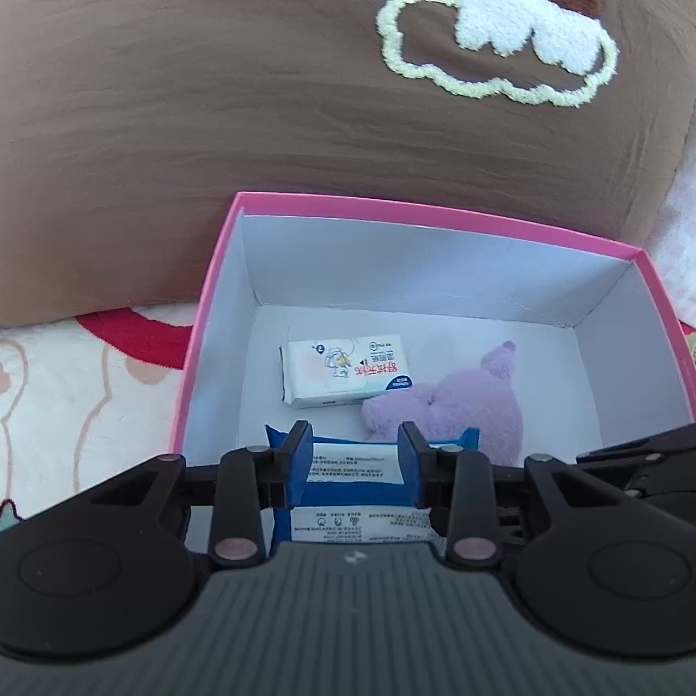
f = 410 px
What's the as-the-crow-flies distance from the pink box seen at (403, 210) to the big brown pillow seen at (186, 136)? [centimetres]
about 13.5 centimetres
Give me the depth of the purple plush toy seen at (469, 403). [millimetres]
about 236 millimetres
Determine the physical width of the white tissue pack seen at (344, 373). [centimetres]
about 4.4 centimetres
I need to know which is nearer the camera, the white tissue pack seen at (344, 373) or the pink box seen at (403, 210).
the pink box
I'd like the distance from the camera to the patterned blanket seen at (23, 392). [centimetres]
about 23.3 centimetres
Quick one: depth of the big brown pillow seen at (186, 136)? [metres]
about 0.202 metres
